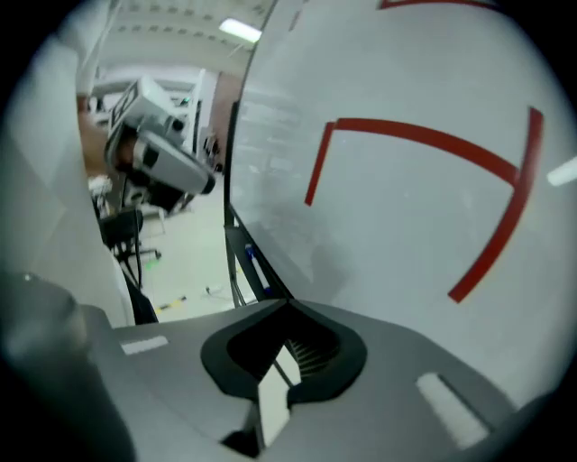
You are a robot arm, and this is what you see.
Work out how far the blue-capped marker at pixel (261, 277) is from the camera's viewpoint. Maybe 21.6 centimeters.
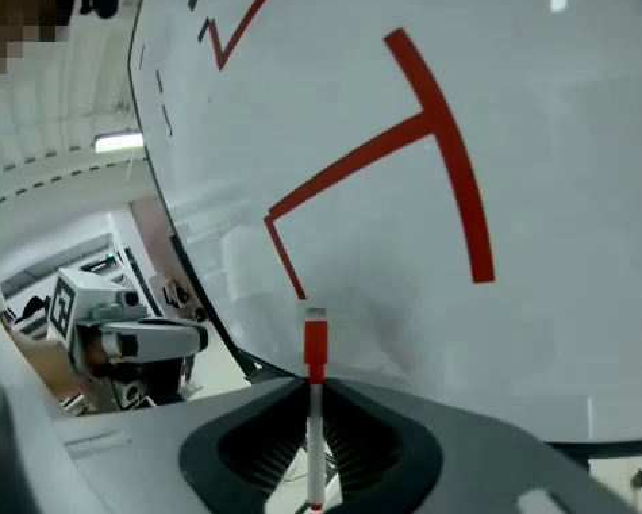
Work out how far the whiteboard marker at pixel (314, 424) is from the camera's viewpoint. Maybe 9.3 centimeters.
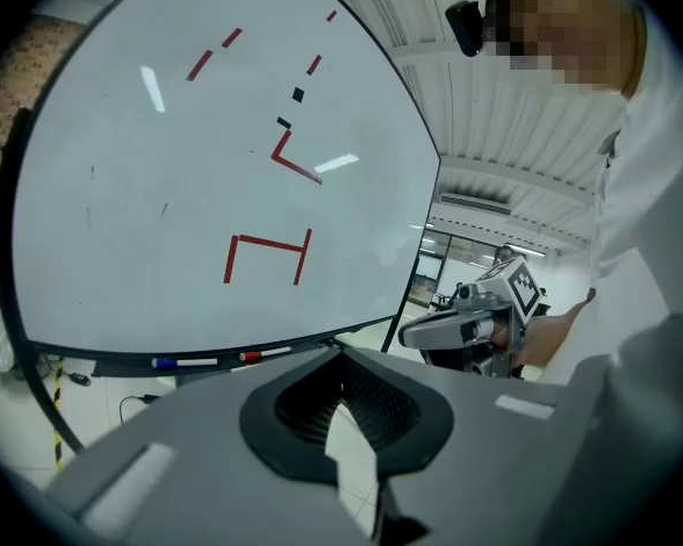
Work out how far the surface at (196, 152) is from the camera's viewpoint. Maybe 16.9 centimeters.
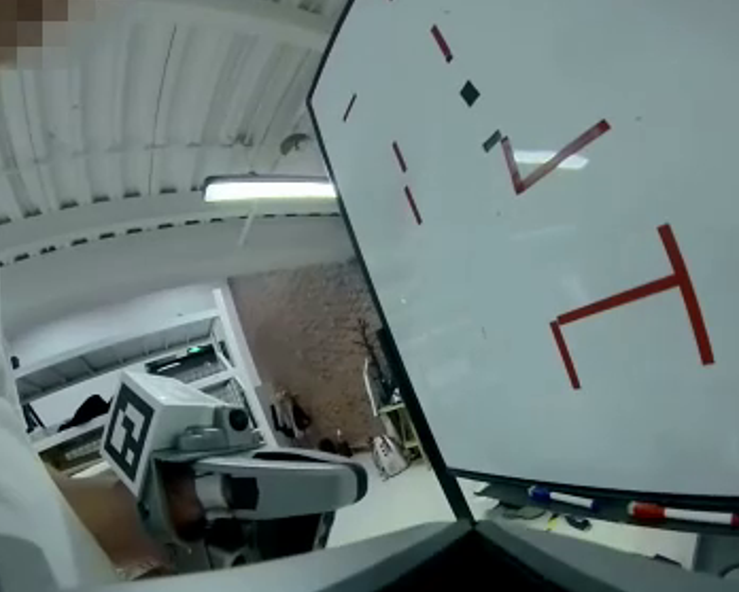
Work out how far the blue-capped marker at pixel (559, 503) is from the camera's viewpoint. Maybe 29.2 centimeters.
